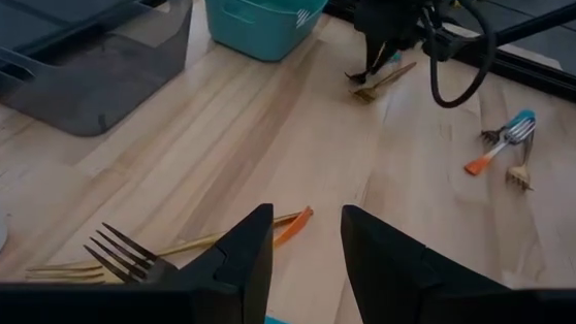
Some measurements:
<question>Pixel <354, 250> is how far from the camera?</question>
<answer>0.092 metres</answer>
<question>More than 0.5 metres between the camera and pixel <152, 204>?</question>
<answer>Nope</answer>
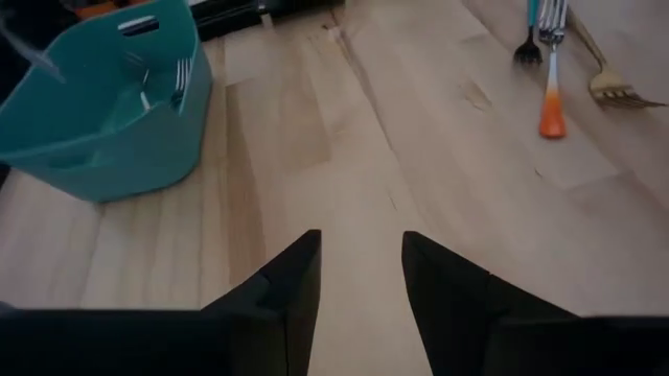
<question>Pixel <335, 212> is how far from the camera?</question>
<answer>0.248 metres</answer>
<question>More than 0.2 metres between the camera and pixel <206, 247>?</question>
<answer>Yep</answer>
